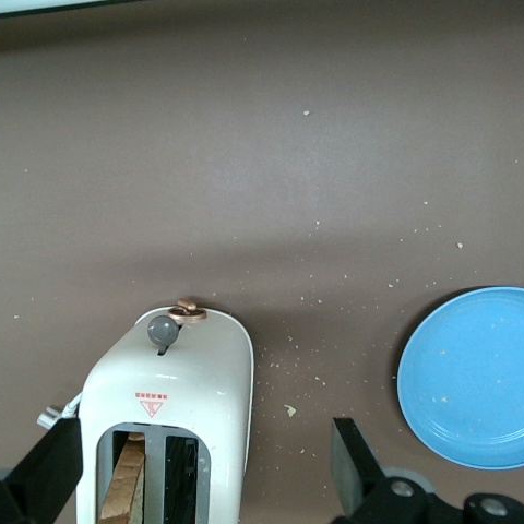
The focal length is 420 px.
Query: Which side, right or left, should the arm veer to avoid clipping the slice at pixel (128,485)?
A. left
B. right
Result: B.
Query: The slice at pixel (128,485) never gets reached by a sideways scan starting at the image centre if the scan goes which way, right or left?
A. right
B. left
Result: A.
